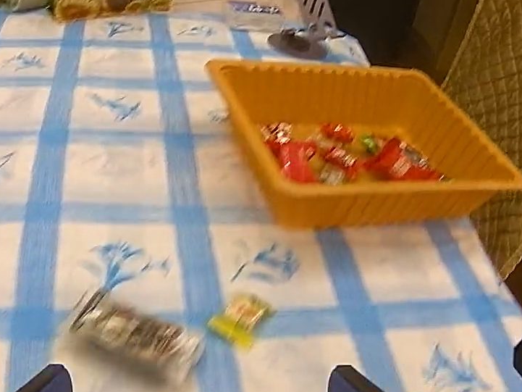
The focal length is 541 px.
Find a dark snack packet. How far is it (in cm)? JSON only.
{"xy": [136, 339], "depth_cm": 33.3}
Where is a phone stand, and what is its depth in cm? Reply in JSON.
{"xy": [312, 22], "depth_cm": 70.2}
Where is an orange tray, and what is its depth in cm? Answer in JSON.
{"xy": [491, 147], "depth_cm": 49.8}
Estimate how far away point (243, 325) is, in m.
0.37
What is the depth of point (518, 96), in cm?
85.8
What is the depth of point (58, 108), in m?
0.55
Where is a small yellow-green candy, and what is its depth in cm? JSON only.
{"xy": [241, 319], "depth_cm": 37.2}
